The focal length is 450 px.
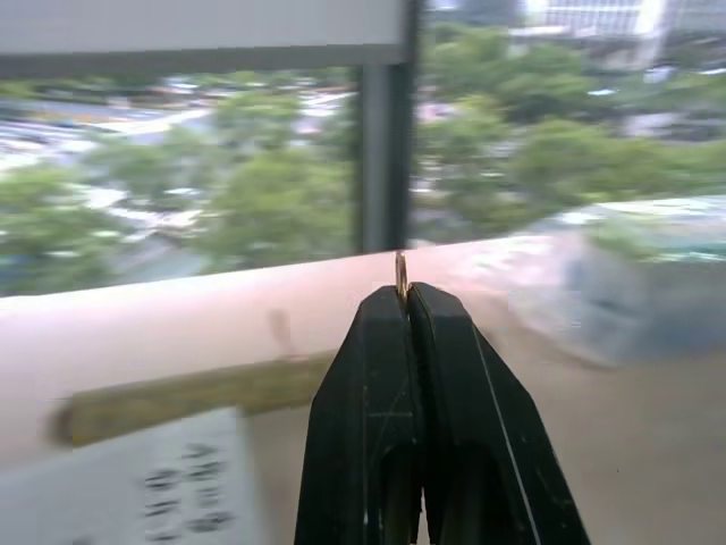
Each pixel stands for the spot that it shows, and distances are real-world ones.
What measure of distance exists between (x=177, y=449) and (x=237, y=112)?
775mm

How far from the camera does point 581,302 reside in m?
0.470

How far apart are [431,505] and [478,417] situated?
0.051ft

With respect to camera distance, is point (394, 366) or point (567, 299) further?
point (567, 299)

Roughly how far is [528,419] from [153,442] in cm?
18.2

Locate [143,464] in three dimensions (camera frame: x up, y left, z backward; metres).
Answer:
(-0.079, 0.091, -0.184)

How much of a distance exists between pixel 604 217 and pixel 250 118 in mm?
648

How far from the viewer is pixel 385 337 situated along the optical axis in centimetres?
7.4

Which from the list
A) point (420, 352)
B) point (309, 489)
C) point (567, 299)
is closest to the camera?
point (309, 489)

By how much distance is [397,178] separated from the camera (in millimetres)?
957

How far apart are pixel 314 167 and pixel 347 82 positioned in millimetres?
176

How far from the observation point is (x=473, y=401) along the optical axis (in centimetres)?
6.3

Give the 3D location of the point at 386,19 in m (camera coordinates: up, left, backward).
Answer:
(0.414, -0.037, -0.722)

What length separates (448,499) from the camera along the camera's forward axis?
60 mm

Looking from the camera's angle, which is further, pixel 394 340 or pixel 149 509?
pixel 149 509

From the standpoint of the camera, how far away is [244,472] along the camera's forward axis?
18.0 cm

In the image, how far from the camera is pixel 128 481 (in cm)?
17.7

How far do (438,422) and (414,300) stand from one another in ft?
0.100

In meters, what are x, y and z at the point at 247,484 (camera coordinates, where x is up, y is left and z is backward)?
(-0.083, 0.046, -0.176)

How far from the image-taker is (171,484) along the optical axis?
176 millimetres

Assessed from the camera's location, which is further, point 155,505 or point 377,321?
point 155,505

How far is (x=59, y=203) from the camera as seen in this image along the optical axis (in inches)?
32.98

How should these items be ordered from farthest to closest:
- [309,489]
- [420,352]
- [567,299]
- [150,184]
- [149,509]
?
[150,184] > [567,299] > [149,509] > [420,352] > [309,489]
